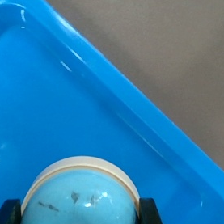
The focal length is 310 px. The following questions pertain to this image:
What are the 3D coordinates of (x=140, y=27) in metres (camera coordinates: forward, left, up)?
(0.253, -0.023, 0.069)

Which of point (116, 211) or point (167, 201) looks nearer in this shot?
point (116, 211)

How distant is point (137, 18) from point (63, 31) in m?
0.066

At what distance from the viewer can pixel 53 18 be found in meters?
0.219

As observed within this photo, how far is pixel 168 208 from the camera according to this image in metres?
0.265

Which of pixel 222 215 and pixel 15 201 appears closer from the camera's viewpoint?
pixel 15 201

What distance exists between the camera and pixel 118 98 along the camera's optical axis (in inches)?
8.94

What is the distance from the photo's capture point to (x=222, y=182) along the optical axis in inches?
9.31

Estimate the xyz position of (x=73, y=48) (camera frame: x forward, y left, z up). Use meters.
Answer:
(0.222, 0.027, 0.045)

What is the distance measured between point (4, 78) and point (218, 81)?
0.572 feet

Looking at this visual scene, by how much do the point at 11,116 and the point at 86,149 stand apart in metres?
0.067

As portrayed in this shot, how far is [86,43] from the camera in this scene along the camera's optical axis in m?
0.222

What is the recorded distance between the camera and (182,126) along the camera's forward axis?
0.263 meters

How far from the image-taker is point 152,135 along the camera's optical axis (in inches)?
9.39

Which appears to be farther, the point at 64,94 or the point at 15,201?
the point at 64,94

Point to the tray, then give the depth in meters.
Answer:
(106, 98), 0.246 meters

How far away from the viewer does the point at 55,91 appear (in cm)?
25.2

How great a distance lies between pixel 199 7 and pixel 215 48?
36 millimetres
